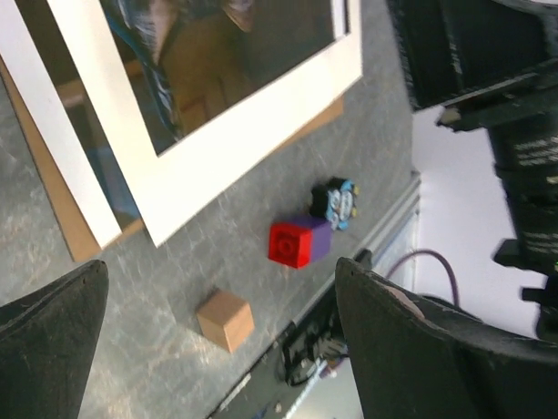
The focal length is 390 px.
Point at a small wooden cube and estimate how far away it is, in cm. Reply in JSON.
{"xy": [225, 316], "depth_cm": 28.9}
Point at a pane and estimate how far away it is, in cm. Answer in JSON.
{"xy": [206, 49], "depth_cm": 24.6}
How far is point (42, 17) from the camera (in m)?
0.173
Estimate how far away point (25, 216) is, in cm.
18.8
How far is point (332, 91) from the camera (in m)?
0.373
